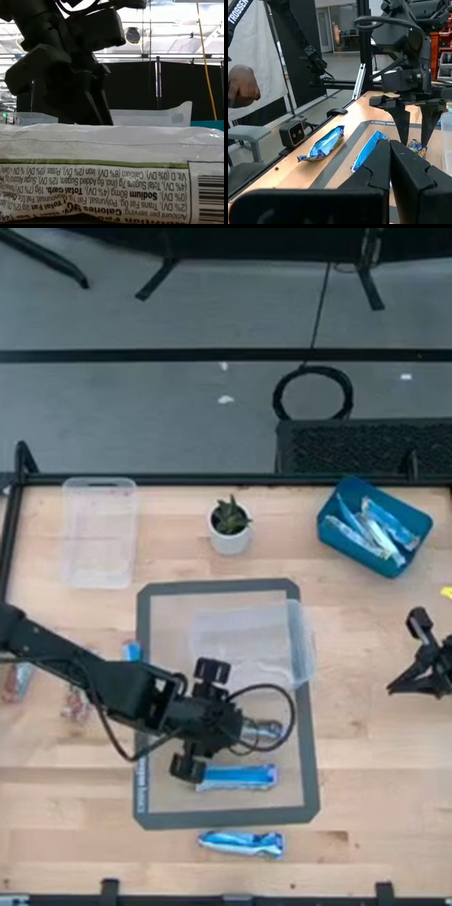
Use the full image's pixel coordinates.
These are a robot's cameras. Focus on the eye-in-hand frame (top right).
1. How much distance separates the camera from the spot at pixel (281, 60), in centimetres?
277.2cm.
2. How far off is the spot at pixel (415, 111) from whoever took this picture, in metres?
0.569m.
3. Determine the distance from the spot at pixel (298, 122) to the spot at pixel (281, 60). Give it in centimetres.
250.3cm.
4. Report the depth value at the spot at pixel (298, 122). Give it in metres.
0.461m.
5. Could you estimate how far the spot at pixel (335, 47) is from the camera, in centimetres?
484.3cm.
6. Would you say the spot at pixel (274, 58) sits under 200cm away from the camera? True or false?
False.
